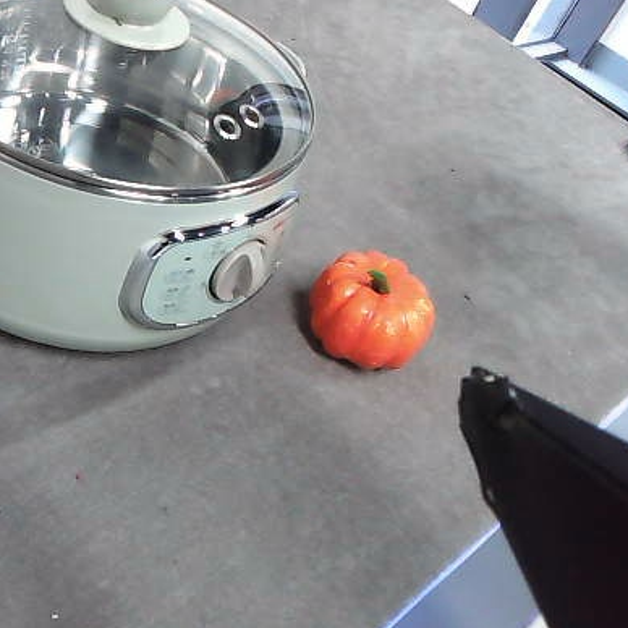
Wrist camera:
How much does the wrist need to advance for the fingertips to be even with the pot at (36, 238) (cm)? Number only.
22.4
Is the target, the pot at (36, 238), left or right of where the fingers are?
left
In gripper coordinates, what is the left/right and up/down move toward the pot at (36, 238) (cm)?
left by 8.9, down by 5.1
